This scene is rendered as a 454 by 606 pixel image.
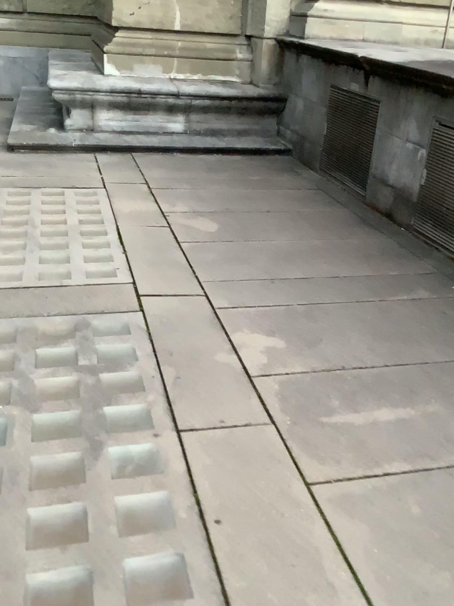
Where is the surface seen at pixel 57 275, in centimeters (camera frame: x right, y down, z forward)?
(-101, -16, 383)

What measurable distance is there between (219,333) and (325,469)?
112 cm

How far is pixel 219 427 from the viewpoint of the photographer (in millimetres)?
2541

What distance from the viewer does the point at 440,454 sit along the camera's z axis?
2454 mm

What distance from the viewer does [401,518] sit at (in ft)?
6.96

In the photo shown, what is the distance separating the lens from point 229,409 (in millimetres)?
2663

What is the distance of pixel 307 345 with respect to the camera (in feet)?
10.6

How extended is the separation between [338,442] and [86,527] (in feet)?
3.30

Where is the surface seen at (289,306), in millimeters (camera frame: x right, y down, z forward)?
(358, 19, 3645)

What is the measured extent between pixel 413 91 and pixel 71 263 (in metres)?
2.91

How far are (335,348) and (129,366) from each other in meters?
1.02

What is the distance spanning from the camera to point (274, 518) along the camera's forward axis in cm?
209

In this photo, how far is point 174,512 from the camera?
210 cm

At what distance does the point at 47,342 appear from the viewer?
10.1 ft

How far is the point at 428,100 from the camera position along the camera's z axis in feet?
15.5

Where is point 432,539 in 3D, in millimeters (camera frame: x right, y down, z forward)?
(655, 755, 2036)

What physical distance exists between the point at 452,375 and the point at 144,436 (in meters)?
1.51

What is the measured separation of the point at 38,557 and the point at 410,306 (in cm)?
258
